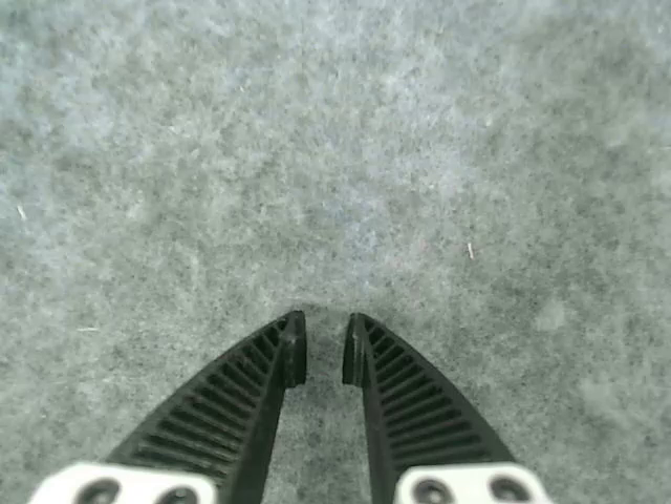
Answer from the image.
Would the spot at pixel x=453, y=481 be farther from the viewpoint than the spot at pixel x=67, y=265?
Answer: No
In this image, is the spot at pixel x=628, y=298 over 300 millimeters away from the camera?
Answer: No
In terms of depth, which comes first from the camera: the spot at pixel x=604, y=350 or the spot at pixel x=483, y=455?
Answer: The spot at pixel x=483, y=455
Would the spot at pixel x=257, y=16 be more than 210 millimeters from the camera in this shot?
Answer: No
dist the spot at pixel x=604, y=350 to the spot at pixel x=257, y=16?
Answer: 128 millimeters
